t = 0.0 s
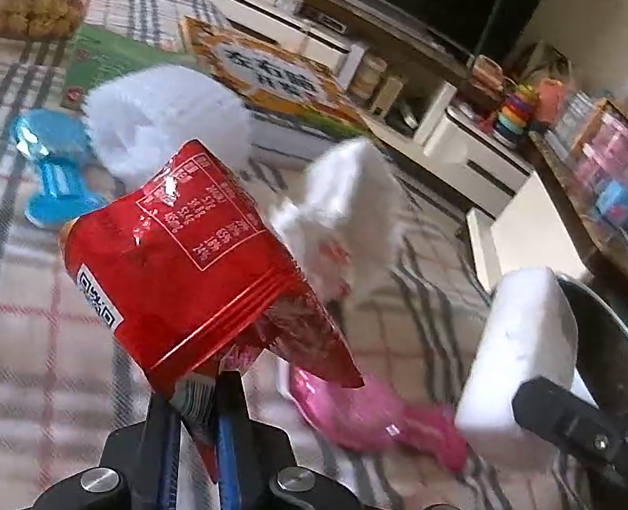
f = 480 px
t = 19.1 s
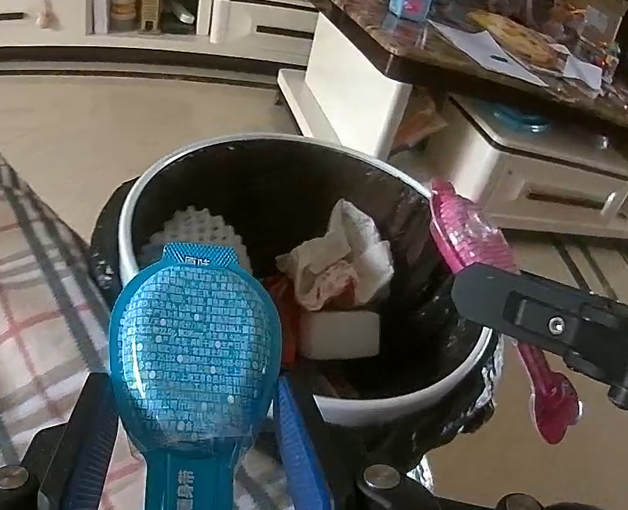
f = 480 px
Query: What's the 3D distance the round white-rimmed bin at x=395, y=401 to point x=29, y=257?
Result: ~7.3 inches
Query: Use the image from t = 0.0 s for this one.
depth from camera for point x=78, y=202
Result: ~7.7 inches
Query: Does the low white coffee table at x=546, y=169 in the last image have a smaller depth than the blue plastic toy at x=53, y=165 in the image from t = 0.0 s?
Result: no
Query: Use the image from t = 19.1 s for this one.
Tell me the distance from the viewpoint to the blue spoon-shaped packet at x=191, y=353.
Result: ~4.4 inches
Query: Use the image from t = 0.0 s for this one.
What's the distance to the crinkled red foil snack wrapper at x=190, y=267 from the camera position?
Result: ~4.1 inches
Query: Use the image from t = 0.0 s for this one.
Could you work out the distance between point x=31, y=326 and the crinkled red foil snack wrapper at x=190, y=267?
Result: ~3.6 inches
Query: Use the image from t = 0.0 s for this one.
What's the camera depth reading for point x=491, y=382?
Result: ~6.8 inches
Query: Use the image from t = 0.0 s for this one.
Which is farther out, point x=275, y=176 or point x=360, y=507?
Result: point x=275, y=176
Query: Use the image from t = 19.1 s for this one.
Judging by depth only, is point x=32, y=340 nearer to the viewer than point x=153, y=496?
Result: no
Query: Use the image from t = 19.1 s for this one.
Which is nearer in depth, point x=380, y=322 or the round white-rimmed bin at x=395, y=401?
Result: the round white-rimmed bin at x=395, y=401
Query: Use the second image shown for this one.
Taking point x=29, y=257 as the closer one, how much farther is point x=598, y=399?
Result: ~30.7 inches
